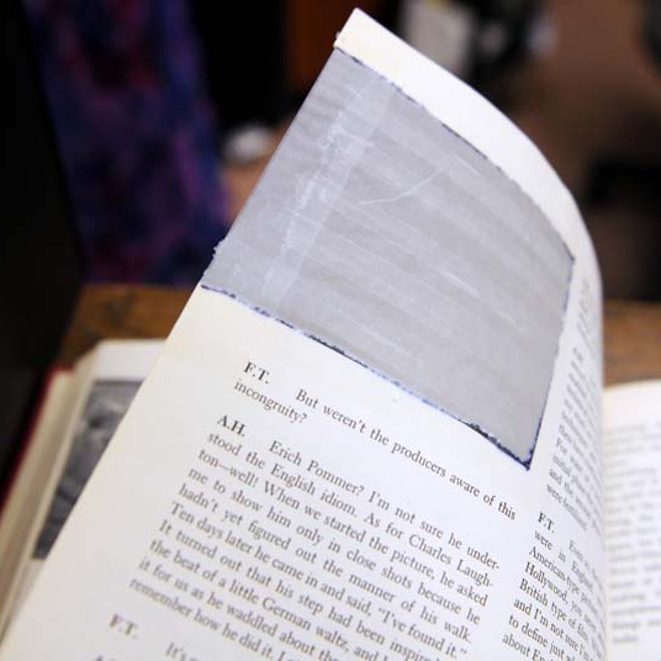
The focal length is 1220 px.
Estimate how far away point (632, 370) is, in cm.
48.0
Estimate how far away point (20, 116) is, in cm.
40.8
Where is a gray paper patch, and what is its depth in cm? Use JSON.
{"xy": [406, 254], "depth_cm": 34.9}
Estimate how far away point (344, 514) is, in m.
0.325
